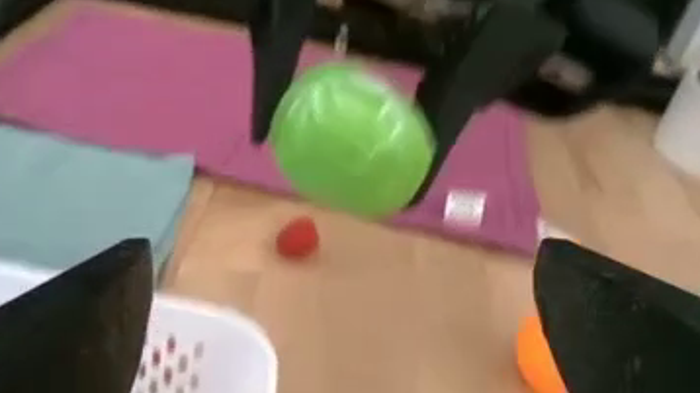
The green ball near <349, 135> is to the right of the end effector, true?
yes

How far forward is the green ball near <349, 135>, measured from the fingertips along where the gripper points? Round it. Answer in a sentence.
Along where the gripper points, the separation between its tips and the green ball near <349, 135> is 7 centimeters.

